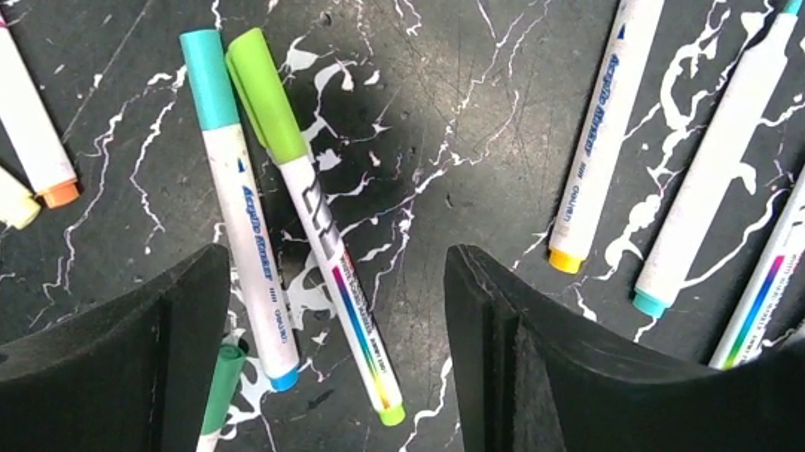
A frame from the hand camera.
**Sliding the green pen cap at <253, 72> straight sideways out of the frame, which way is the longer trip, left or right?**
Right.

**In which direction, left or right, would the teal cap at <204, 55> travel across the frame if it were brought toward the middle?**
Right.

